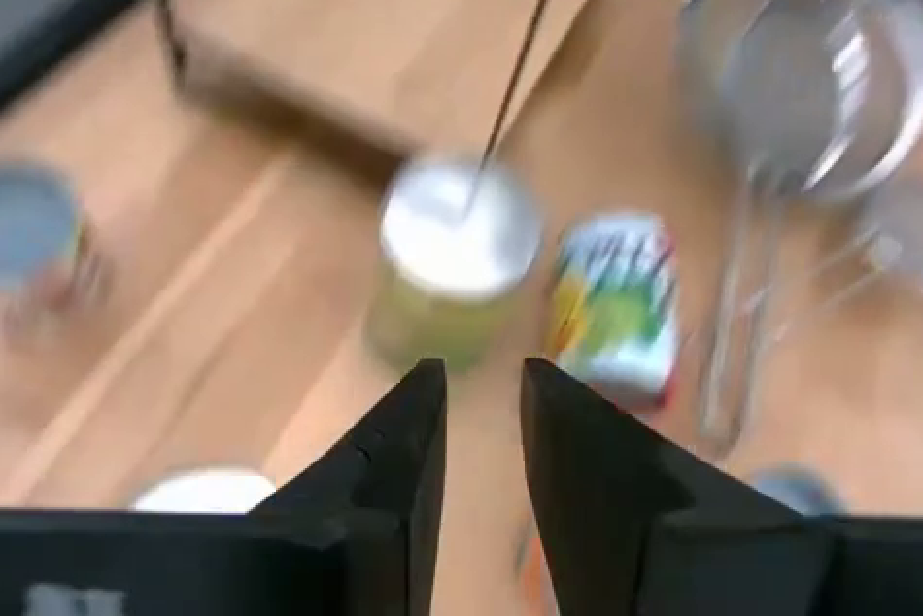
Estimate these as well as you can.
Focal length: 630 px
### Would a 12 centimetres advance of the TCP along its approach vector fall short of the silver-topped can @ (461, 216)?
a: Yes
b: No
a: Yes

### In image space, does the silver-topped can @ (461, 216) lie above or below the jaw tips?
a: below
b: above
b: above

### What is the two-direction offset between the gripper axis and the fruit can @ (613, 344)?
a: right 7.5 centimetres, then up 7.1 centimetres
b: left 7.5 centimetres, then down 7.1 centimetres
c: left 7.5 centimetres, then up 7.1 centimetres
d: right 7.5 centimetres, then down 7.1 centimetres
d: right 7.5 centimetres, then down 7.1 centimetres

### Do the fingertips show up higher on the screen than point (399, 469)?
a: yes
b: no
a: yes

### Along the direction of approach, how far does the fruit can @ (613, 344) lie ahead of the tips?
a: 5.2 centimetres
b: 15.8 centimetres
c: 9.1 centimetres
b: 15.8 centimetres

